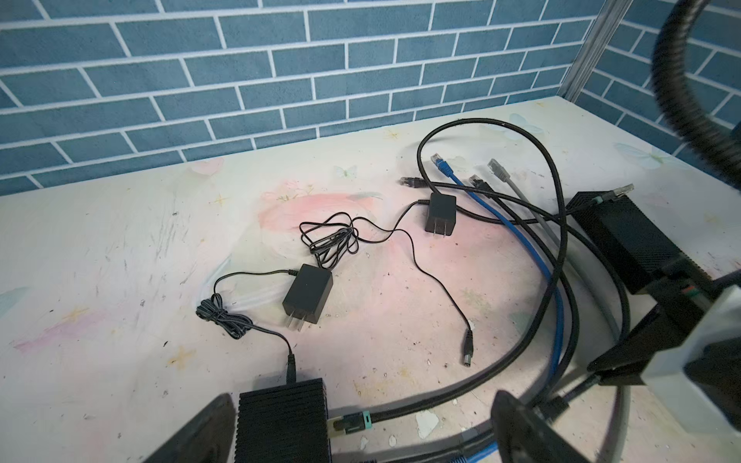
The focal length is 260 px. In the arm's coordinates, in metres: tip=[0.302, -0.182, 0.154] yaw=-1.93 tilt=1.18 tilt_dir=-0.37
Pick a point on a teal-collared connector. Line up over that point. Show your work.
Teal-collared connector: pixel (352, 421)
Where the gripper would land: (351, 452)
Offset right in the image ≈ 0.000 m
Offset up in the image ≈ 0.017 m
Image right, in the arm's axes = (cos(yaw), sin(yaw)) = (cos(-1.93), sin(-1.93)) = (-0.352, -0.936)
Image up, in the arm's axes = (-sin(yaw), cos(yaw)) = (0.936, -0.352)
Move = offset right × image right + offset up × image up = 0.000 × (-0.352, -0.936) + 0.017 × (0.936, -0.352) = (0.016, -0.006) m
New position = tip + move = (0.302, -0.182) + (0.016, -0.006) = (0.318, -0.188) m
Distance to move = √(0.016² + (-0.006)²) = 0.017 m
Lined up before the move (within 0.02 m)? 0.017 < 0.02, so yes
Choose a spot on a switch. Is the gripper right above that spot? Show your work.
Switch: pixel (281, 421)
Where the gripper would land: (351, 452)
Offset right in the image ≈ -0.054 m
Offset up in the image ≈ 0.016 m
Image right, in the arm's axes = (cos(yaw), sin(yaw)) = (cos(-1.93), sin(-1.93)) = (-0.352, -0.936)
Image up, in the arm's axes = (-sin(yaw), cos(yaw)) = (0.936, -0.352)
Move = offset right × image right + offset up × image up = -0.054 × (-0.352, -0.936) + 0.016 × (0.936, -0.352) = (0.034, 0.045) m
New position = tip + move = (0.302, -0.182) + (0.034, 0.045) = (0.336, -0.137) m
Distance to move = √(0.034² + 0.045²) = 0.056 m
Lined up (within 0.02 m)? 0.056 ≥ 0.02, so no
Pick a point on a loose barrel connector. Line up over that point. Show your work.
Loose barrel connector: pixel (467, 348)
Where the gripper would land: (351, 452)
Offset right in the image ≈ 0.111 m
Offset up in the image ≈ 0.075 m
Image right, in the arm's axes = (cos(yaw), sin(yaw)) = (cos(-1.93), sin(-1.93)) = (-0.352, -0.936)
Image up, in the arm's axes = (-sin(yaw), cos(yaw)) = (0.936, -0.352)
Move = offset right × image right + offset up × image up = 0.111 × (-0.352, -0.936) + 0.075 × (0.936, -0.352) = (0.031, -0.130) m
New position = tip + move = (0.302, -0.182) + (0.031, -0.130) = (0.333, -0.312) m
Distance to move = √(0.031² + (-0.130)²) = 0.134 m
Lined up before the move (within 0.02 m)? 0.134 ≥ 0.02, so no
